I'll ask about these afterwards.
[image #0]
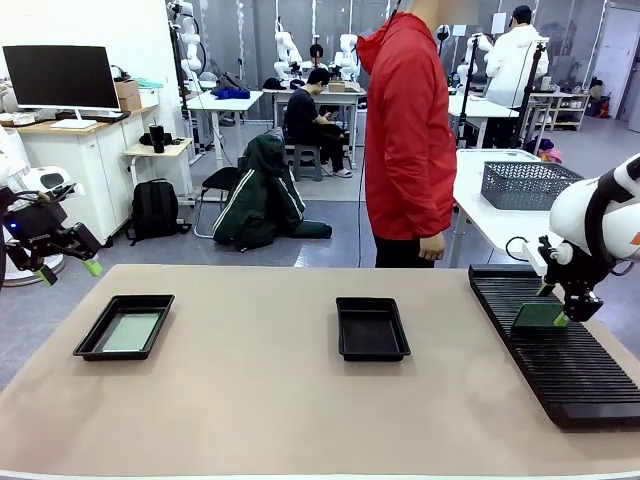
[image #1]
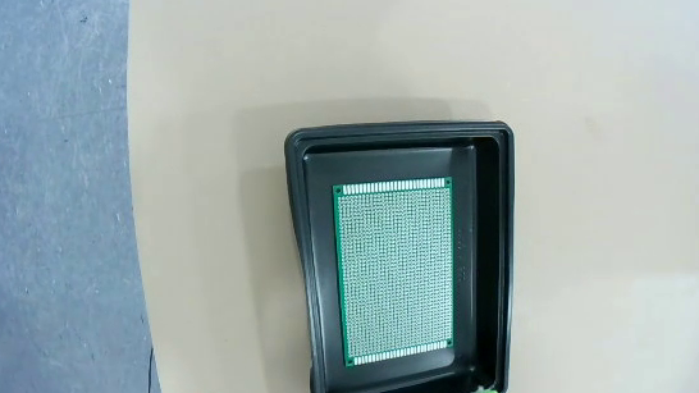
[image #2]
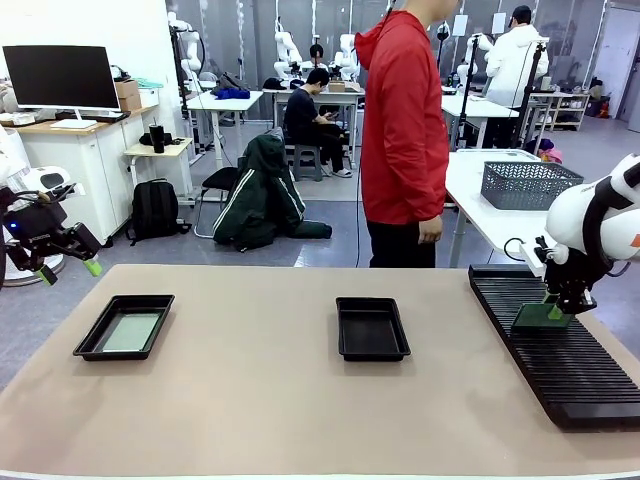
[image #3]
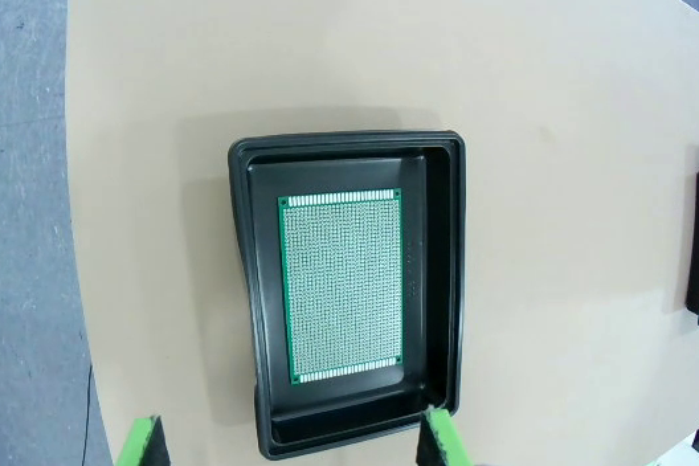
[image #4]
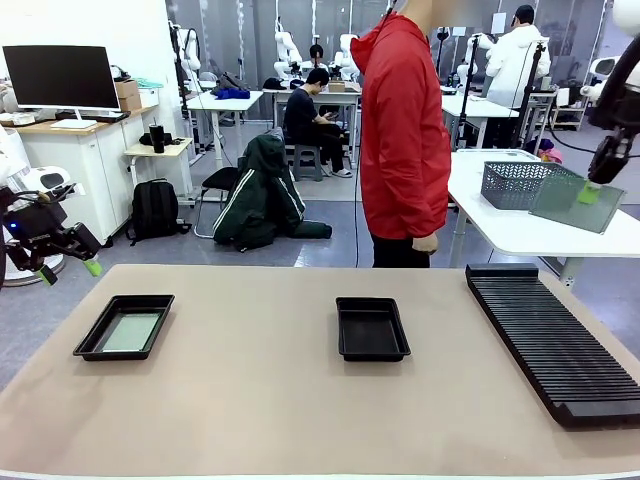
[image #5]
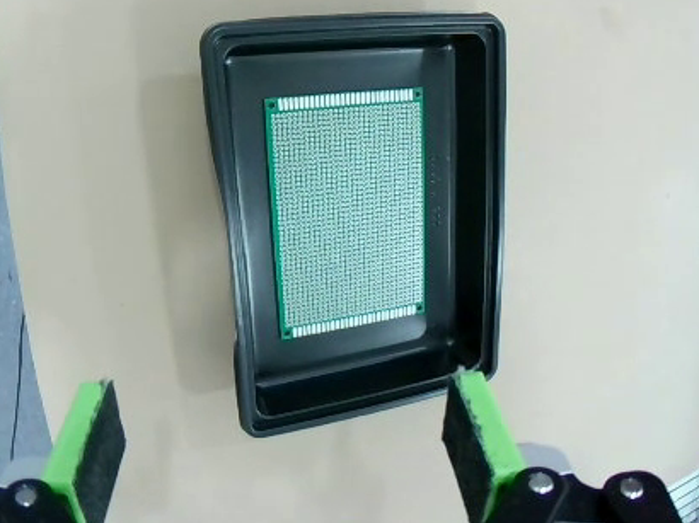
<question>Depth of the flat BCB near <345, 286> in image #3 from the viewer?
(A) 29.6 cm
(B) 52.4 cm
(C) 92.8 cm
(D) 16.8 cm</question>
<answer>A</answer>
